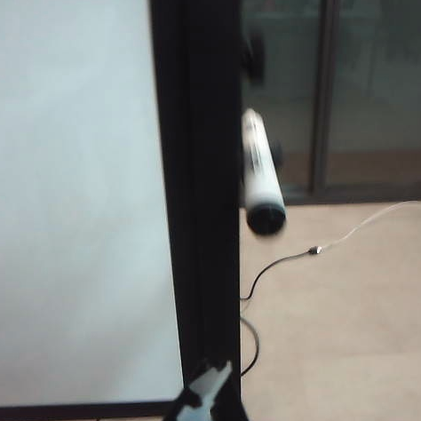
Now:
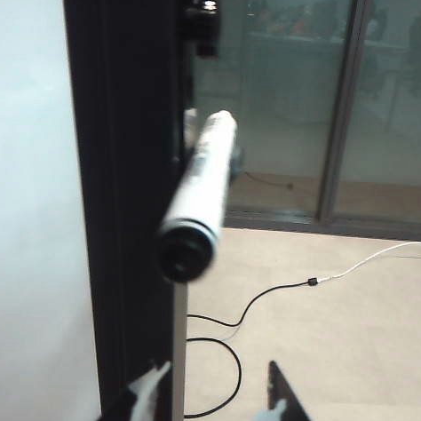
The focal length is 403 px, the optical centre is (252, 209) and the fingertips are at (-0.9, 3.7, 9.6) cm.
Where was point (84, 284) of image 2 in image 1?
[166, 261]
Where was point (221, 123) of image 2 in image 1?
[256, 123]
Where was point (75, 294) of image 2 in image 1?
[158, 270]
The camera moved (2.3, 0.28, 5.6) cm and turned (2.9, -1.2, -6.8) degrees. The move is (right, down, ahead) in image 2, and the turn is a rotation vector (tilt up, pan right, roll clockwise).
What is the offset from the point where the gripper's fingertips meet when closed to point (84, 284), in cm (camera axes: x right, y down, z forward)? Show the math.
Same point in image 1: (166, 261)
Lens distortion: small
With the camera's turn undone = (166, 261) rotated by (-2.9, 1.2, 6.8) degrees = (167, 271)
Parallax in x = 167 − 84 = 83 px
Pixels from centre = 167 − 252 = -85 px
Depth = (focal length × move right − pixels from centre × move ahead) ÷ parallax = (403 × 2.3 − (-85) × 5.6) ÷ 83 = (926.9 − (-476)) ÷ 83 = 1402.9 ÷ 83 = 16.9 cm
Right of the camera = (x − centre x) × depth ÷ focal length = (84 − 252) × 16.9 ÷ 403 = -7.0 cm
Down from the camera = (y − centre y) × depth ÷ focal length = (284 − 209) × 16.9 ÷ 403 = 3.1 cm
From the fingertips = (right, down, depth) − fingertips = (-7.0, 3.1, 16.9) − (-0.9, 3.7, 9.6) = (-6.1, -0.6, 7.3) cm
Between the fingers? no
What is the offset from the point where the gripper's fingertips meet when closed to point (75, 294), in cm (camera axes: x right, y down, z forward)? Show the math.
Same point in image 1: (158, 270)
Lens distortion: small
With the camera's turn undone = (158, 270) rotated by (-2.9, 1.2, 6.8) degrees = (158, 279)
Parallax in x = 158 − 75 = 83 px
Pixels from centre = 158 − 252 = -94 px
Depth = (focal length × move right − pixels from centre × move ahead) ÷ parallax = (403 × 2.3 − (-94) × 5.6) ÷ 83 = (926.9 − (-526.4)) ÷ 83 = 1453.3 ÷ 83 = 17.5 cm
Right of the camera = (x − centre x) × depth ÷ focal length = (75 − 252) × 17.5 ÷ 403 = -7.7 cm
Down from the camera = (y − centre y) × depth ÷ focal length = (294 − 209) × 17.5 ÷ 403 = 3.7 cm
From the fingertips = (right, down, depth) − fingertips = (-7.7, 3.7, 17.5) − (-0.9, 3.7, 9.6) = (-6.8, 0.0, 7.9) cm
Between the fingers? no
